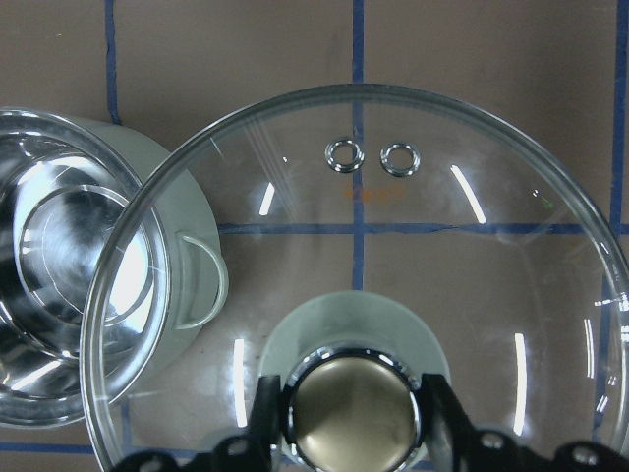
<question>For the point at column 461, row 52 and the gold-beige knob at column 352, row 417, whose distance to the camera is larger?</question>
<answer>Depth comparison of the point at column 461, row 52 and the gold-beige knob at column 352, row 417: the farther is the point at column 461, row 52.</answer>
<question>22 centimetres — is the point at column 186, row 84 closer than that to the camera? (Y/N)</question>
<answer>N</answer>
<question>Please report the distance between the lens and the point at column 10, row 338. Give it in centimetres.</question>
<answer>The camera sees the point at column 10, row 338 at a depth of 41.5 centimetres.</answer>
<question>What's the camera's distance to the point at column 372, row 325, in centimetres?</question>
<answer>The point at column 372, row 325 sits 16.6 centimetres from the camera.</answer>
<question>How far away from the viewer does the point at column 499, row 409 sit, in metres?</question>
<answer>The distance from the camera to the point at column 499, row 409 is 0.436 metres.</answer>
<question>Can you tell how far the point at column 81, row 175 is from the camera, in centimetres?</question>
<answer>From the viewpoint of this photo, the point at column 81, row 175 is 40.5 centimetres away.</answer>
